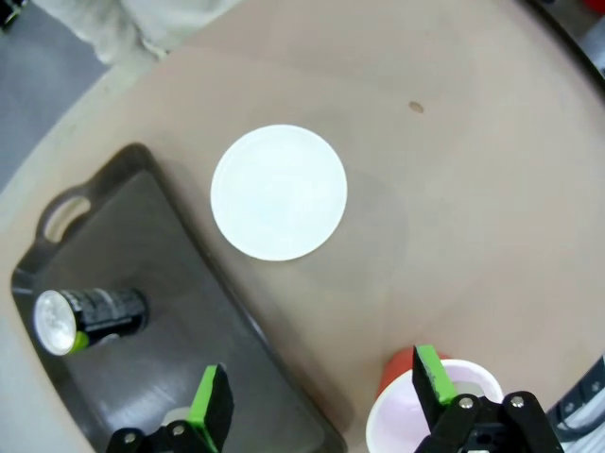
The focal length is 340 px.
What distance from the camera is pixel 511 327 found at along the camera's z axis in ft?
0.928

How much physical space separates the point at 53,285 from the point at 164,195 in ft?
0.652

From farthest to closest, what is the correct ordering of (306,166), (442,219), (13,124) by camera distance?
(13,124), (442,219), (306,166)

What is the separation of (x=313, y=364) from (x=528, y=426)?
9.76 inches

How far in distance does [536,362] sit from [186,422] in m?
0.342

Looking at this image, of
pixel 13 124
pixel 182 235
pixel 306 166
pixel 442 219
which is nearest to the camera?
pixel 306 166

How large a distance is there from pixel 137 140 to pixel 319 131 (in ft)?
0.666

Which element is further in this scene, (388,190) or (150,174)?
(150,174)

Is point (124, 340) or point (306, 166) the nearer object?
point (306, 166)

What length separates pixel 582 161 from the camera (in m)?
0.283

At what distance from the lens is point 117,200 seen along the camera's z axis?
0.340 meters

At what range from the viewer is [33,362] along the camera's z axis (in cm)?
34.6

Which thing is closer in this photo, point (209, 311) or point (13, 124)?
point (209, 311)

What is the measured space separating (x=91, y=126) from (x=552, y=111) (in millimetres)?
543

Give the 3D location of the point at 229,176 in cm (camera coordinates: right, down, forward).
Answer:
(-6.0, -4.5, 27.6)

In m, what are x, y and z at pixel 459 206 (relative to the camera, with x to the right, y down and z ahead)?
(0.147, -0.024, 0.298)

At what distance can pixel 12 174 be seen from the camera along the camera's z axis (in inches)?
55.42

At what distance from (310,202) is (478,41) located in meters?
0.273

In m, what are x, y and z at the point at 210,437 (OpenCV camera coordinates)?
(-0.028, 0.062, 0.088)

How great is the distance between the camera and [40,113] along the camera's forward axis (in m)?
1.410

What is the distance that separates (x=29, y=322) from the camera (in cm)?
32.9

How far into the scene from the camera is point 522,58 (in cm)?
29.9

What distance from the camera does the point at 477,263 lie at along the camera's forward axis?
29.2 centimetres
